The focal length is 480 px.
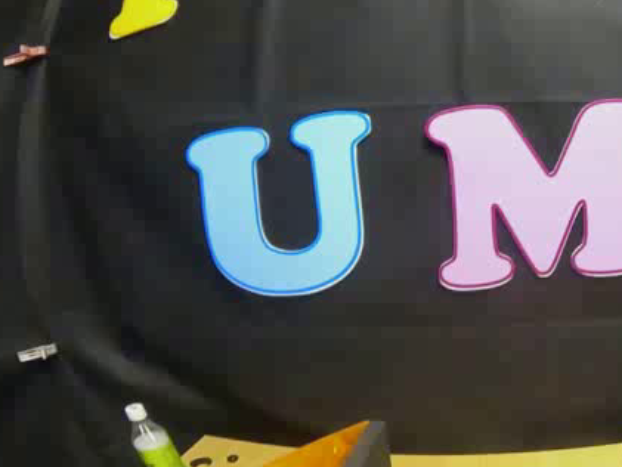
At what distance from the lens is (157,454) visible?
62.7cm

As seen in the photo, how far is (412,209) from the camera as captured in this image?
2.356ft

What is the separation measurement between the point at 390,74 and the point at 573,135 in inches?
11.83

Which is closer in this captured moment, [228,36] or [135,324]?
[228,36]

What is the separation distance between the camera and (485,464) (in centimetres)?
66.1

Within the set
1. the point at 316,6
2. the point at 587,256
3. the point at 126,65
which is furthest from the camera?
the point at 126,65

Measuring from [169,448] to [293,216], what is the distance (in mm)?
458

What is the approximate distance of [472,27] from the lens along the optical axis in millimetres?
654

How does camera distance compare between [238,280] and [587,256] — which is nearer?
[587,256]

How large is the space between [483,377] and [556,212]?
1.079ft

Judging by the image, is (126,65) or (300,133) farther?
(126,65)

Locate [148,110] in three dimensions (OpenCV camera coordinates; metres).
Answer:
(-0.332, -0.256, 0.872)

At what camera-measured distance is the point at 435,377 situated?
0.742 meters

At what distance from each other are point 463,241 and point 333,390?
375 millimetres

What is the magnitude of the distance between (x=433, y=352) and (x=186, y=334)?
0.467 meters

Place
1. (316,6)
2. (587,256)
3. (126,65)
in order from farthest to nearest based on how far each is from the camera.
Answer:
(126,65)
(316,6)
(587,256)

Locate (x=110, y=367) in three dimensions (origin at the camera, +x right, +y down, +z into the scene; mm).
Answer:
(-478, 316, 980)

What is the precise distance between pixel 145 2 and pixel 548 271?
0.981 m

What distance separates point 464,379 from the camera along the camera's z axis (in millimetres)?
725

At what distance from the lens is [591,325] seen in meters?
0.644

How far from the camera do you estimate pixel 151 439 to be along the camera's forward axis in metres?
0.634

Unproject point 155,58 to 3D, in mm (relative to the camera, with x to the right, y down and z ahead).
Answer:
(-335, -370, 861)

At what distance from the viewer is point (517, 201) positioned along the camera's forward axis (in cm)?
66.0
